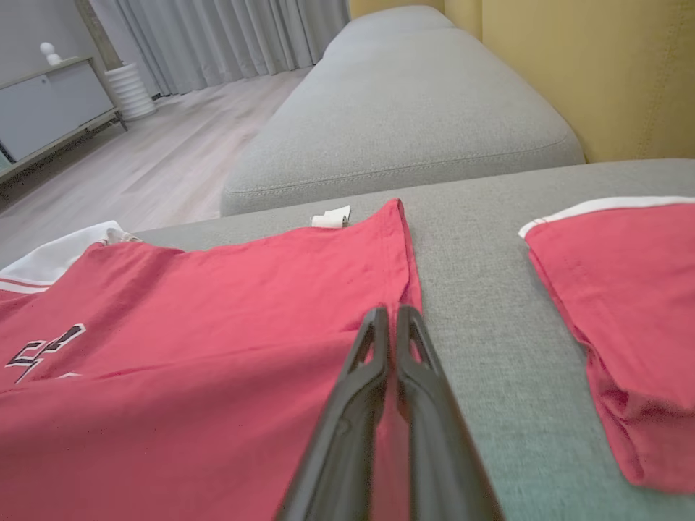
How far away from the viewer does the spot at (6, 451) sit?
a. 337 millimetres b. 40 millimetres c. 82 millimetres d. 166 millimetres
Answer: d
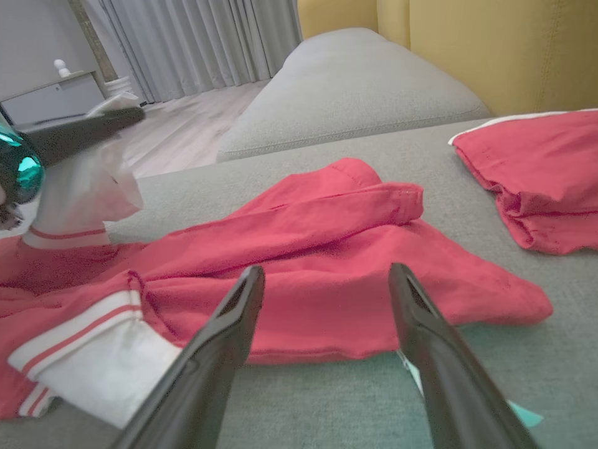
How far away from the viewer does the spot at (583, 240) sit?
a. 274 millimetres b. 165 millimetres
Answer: b
